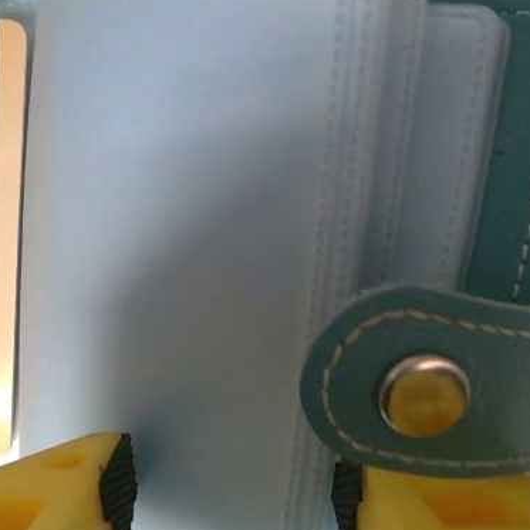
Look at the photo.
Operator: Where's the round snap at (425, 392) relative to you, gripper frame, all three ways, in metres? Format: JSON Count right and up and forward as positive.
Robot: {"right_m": 0.023, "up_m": 0.027, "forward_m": -0.017}
